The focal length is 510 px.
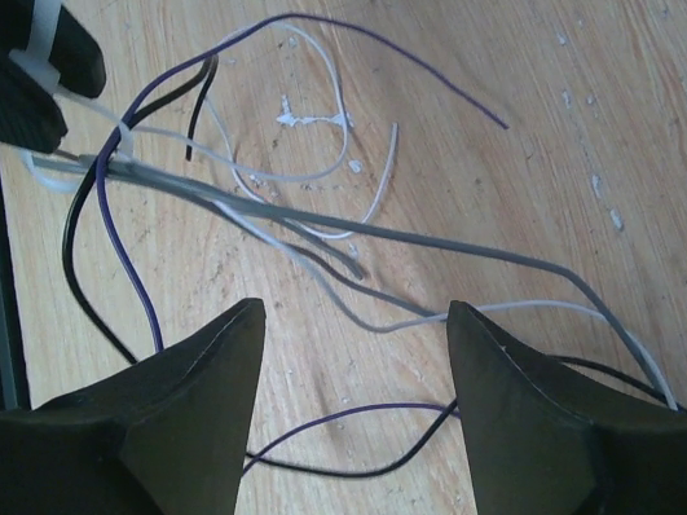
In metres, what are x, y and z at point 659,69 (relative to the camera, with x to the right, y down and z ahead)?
(0.125, -0.074, 0.192)

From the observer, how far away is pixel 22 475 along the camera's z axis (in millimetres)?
53

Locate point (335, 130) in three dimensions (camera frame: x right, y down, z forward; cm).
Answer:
(-0.4, -6.0, 23.8)

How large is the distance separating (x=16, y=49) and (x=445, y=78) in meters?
0.168

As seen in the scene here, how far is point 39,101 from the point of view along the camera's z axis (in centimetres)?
9.6

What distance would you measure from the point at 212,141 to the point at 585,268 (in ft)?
0.609

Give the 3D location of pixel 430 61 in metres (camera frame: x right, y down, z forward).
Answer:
(0.039, -0.088, 0.226)

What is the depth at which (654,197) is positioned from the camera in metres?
0.186

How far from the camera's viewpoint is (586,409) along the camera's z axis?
70 mm

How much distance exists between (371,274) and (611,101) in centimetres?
12.1

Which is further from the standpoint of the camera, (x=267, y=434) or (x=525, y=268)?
(x=267, y=434)

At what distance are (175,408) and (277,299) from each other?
15.1cm

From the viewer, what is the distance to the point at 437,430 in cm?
20.3

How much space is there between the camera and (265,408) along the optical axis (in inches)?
9.09

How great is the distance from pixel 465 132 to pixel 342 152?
0.056 m

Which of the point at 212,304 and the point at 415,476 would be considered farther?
the point at 212,304

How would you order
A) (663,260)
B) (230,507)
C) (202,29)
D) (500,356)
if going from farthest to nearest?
1. (202,29)
2. (663,260)
3. (230,507)
4. (500,356)

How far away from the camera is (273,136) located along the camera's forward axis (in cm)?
24.9

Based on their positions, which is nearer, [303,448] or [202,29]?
[303,448]

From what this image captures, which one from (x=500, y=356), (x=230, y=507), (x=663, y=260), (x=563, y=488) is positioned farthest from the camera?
(x=663, y=260)

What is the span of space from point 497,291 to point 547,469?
0.141 m

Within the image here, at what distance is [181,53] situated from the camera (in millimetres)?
277

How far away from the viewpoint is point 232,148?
0.257 metres
